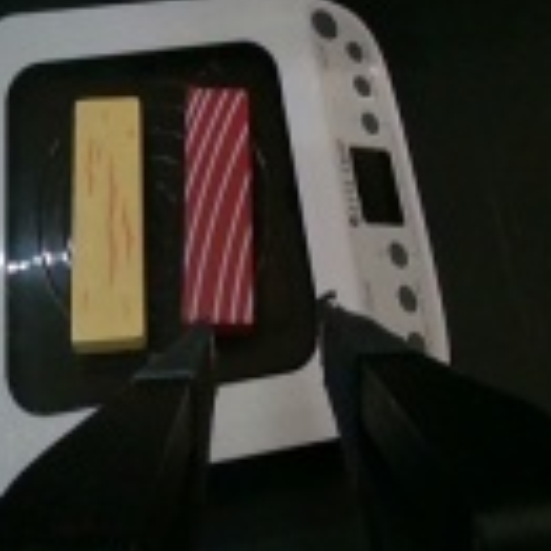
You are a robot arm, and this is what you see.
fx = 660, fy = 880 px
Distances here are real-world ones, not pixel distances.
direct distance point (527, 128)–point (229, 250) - 16 cm
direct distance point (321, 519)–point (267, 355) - 5 cm
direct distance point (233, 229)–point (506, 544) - 18 cm
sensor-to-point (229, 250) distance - 24 cm
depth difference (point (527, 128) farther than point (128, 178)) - 7 cm
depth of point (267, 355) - 25 cm
